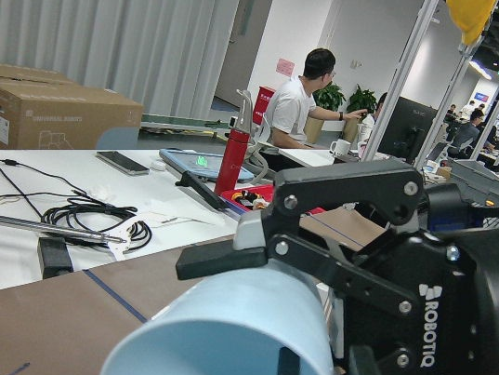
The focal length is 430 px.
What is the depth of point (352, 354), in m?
0.149
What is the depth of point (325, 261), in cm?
17.1
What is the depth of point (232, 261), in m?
0.172
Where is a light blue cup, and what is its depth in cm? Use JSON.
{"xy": [205, 355], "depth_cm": 18.2}
